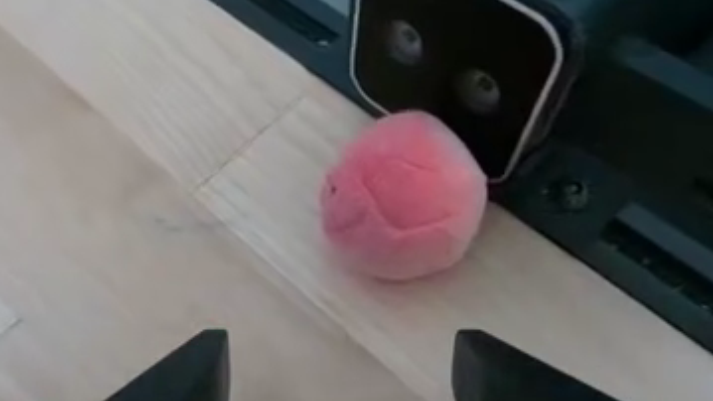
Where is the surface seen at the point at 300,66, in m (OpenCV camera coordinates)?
(-0.015, -0.034, 0.167)

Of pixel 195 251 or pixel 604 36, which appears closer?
pixel 604 36

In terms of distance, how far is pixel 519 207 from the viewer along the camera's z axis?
0.14 m

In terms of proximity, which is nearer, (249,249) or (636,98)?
(636,98)

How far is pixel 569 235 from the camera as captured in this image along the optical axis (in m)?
0.14

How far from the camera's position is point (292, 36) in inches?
6.81

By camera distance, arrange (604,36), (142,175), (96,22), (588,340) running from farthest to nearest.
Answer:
(96,22)
(142,175)
(588,340)
(604,36)

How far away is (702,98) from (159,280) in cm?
10.7

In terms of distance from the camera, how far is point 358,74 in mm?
143

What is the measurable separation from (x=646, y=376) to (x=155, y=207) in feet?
0.36

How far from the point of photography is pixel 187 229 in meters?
0.14

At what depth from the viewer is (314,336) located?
5.12 inches

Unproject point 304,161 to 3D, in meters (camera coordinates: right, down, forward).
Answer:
(-0.012, -0.009, 0.152)

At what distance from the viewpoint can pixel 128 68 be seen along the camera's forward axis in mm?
168

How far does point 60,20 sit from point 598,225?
150 mm

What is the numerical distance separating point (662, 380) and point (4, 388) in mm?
131

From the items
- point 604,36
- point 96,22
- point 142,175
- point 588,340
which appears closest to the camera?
point 604,36

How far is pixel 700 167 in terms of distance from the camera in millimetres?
116

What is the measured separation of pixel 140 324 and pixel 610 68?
10.2 cm

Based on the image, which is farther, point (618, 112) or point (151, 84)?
point (151, 84)

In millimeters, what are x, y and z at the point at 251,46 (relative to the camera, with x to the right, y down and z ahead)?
(-28, -40, 171)

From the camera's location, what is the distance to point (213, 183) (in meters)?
0.15

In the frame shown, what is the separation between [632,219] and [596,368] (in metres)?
0.03
